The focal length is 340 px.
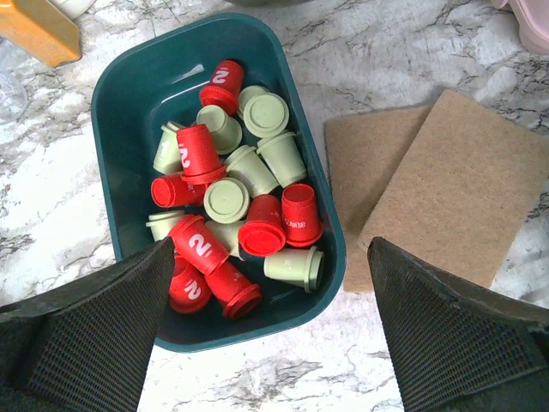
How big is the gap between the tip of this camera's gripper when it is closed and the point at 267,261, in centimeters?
12.0

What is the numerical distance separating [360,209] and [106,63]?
30.5 centimetres

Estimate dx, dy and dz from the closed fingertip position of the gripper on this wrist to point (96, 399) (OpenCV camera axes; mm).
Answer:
(-40, 31, -64)

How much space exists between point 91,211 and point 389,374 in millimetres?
310

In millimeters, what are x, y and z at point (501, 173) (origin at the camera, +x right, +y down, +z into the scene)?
(172, -26, 255)

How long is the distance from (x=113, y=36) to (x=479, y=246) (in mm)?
406

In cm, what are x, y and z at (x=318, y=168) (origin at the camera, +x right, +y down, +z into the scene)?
(2.9, -2.7, 23.2)

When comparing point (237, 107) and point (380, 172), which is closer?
point (380, 172)

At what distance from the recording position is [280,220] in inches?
10.16

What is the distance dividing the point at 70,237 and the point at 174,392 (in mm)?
181

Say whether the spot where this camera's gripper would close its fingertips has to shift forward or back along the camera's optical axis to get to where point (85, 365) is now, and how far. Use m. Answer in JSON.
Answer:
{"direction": "back", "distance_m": 0.070}

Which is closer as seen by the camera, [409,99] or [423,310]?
[423,310]

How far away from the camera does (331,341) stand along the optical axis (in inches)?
10.82

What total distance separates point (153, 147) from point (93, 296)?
0.263 meters

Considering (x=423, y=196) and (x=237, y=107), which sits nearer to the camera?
(x=423, y=196)

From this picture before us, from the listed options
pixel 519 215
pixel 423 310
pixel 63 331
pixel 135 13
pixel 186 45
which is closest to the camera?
pixel 63 331

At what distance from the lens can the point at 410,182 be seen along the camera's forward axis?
25.8 centimetres

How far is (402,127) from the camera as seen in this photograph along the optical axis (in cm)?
27.9

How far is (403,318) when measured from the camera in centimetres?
10.9

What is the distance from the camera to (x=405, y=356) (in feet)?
0.353

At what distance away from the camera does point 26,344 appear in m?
0.061

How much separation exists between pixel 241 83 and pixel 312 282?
186 millimetres

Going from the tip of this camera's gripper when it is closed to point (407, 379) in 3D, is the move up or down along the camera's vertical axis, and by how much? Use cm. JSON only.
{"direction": "down", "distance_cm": 3.7}

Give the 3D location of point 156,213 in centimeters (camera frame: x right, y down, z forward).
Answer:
(-10.9, 0.5, 30.5)

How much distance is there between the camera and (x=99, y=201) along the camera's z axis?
333 mm

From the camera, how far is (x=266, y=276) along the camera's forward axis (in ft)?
0.933

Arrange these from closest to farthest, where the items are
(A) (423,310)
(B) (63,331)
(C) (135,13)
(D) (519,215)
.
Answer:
(B) (63,331)
(A) (423,310)
(D) (519,215)
(C) (135,13)
